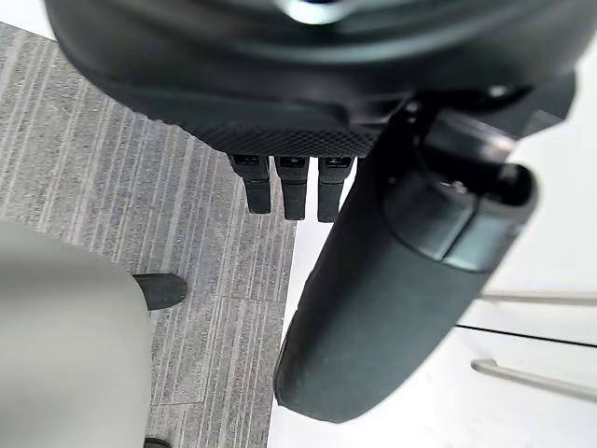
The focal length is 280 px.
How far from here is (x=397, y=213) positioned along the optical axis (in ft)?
0.16

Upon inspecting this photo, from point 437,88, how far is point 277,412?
0.71 meters

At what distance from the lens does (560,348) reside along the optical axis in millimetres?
212

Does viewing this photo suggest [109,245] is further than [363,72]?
Yes

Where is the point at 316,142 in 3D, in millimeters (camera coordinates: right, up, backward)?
(1, 27, -79)

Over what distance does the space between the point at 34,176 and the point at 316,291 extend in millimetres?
682

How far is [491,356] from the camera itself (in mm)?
254

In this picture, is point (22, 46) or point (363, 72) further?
point (22, 46)

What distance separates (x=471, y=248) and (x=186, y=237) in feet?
2.07

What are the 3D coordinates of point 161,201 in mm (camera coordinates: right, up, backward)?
(-318, 77, -590)

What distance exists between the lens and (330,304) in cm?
6.2

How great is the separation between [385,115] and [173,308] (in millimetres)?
626

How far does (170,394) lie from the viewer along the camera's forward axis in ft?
1.81

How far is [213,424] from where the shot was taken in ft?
1.91

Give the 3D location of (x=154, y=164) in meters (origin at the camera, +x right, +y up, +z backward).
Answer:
(-0.336, 0.155, -0.593)

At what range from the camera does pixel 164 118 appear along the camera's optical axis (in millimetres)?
61

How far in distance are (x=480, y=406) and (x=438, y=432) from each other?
61mm

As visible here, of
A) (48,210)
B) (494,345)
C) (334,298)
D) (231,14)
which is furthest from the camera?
(48,210)

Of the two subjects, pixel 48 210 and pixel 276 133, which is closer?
pixel 276 133

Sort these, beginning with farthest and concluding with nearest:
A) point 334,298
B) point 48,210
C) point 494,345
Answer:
point 48,210 → point 494,345 → point 334,298

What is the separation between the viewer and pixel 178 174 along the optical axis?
61.1cm

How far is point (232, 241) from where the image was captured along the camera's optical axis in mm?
647

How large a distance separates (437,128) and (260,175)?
0.312 feet
